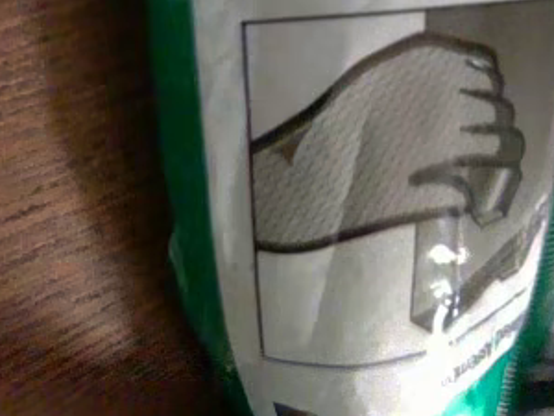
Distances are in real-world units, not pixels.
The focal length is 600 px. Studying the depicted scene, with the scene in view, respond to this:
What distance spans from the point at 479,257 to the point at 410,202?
17 mm

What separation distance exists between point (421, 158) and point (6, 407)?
0.061m

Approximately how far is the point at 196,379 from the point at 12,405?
2.8 centimetres

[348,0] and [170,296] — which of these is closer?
[348,0]

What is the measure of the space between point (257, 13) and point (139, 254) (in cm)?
3.5

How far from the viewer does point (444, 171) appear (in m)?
0.076

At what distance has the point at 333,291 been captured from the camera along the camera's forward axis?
76 millimetres

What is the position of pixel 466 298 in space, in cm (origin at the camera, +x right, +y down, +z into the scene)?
(2.6, 1.3, 8.6)

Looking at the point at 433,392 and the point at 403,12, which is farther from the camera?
the point at 433,392

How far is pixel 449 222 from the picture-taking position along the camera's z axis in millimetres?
80

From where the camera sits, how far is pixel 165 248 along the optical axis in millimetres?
82

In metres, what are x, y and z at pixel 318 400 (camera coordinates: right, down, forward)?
(0.006, 0.026, 0.082)

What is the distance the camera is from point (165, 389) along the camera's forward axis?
0.288ft

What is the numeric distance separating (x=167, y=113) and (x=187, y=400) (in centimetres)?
4.5

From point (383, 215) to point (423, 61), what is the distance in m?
0.018

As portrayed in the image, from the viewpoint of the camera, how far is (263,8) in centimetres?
6.3

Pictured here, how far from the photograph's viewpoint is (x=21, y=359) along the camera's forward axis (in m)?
0.073

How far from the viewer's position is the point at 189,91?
6.8 cm

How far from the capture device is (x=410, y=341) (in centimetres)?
8.2

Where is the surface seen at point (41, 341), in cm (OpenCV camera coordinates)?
(-3.0, 1.7, 7.4)
